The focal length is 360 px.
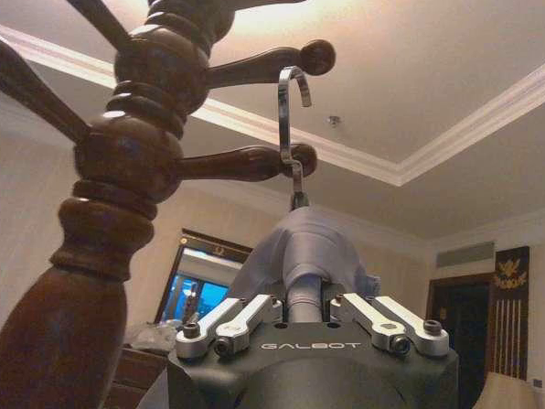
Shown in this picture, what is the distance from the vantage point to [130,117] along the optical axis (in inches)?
11.18

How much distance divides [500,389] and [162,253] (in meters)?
2.71

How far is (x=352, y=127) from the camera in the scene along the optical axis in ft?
8.06

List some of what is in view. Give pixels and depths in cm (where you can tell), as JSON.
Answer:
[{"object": "coat stand", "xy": [122, 166], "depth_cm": 27.2}, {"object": "clothes hanger", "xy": [284, 122]}]

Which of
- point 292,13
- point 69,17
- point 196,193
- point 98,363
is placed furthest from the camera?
point 196,193

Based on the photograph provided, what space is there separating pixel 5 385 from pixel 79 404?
0.04 metres

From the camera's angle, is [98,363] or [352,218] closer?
[98,363]

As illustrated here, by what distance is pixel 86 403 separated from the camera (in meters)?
0.24

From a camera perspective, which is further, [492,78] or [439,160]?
[439,160]

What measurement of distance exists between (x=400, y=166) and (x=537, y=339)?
1500mm

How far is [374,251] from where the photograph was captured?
371.0cm

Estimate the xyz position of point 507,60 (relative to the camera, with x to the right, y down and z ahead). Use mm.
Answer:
(1093, -667, 1643)

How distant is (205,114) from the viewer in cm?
255.5

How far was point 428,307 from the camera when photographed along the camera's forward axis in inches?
141.31

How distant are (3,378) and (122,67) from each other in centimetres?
24.1

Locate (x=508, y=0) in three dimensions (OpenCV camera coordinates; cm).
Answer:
(93.1, -80.4, 139.8)

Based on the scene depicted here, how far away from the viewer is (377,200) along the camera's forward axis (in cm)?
320.0

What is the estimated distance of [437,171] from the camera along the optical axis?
2.47m
